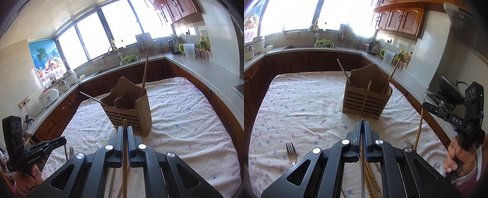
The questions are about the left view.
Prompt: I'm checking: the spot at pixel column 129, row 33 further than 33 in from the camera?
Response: Yes

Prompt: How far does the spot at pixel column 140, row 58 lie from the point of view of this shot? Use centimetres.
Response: It's roughly 131 cm from the lens.

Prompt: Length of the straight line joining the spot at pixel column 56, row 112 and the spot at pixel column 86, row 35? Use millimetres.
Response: Estimated: 1785 mm.

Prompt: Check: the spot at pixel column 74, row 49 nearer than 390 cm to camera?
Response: Yes

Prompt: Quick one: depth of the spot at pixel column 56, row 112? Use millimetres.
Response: The camera is 978 mm from the spot at pixel column 56, row 112.

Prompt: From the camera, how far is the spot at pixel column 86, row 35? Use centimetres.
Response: Close to 158 cm.

